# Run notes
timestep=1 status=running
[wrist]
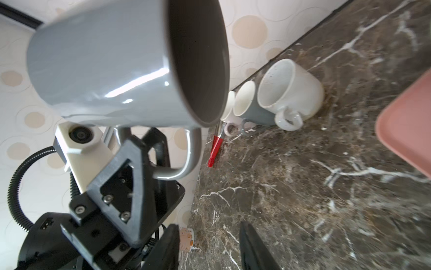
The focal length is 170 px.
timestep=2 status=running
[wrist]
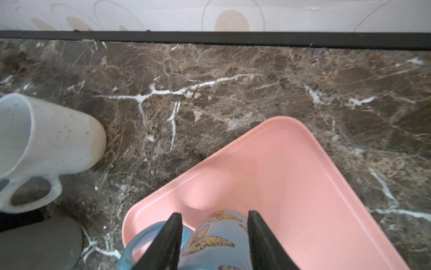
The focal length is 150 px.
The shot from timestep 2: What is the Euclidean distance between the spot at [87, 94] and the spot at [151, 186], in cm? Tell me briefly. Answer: 20.6 centimeters
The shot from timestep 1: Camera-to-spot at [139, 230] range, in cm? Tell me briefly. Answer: Approximately 12.8 centimeters.
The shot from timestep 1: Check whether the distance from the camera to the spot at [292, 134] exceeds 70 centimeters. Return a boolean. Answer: False
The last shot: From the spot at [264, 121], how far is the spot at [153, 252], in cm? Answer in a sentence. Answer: I get 17.4 centimeters.
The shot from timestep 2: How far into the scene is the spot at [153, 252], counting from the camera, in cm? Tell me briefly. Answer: 6.4 centimeters or so.
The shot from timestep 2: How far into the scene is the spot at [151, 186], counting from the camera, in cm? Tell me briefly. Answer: Roughly 21.9 centimeters from the viewpoint.
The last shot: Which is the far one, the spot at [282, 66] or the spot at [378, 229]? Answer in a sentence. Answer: My answer is the spot at [282, 66].
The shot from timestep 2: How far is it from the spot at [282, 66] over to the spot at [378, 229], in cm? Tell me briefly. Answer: Roughly 19.1 centimeters in a straight line.
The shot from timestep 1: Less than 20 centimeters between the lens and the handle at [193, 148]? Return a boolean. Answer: True
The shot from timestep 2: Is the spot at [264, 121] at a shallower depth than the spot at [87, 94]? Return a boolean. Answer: True
